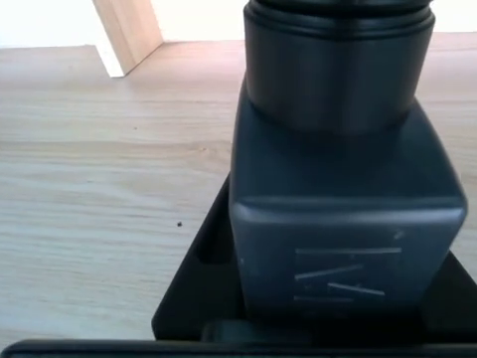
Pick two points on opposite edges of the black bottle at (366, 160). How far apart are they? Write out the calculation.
Real size ≈ 3.9 cm
Opposite edges: (233, 160), (448, 160)
Size in the image = 448 - 233 = 215 px
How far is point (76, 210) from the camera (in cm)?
19.7
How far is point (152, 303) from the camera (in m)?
0.15
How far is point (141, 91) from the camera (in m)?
0.30
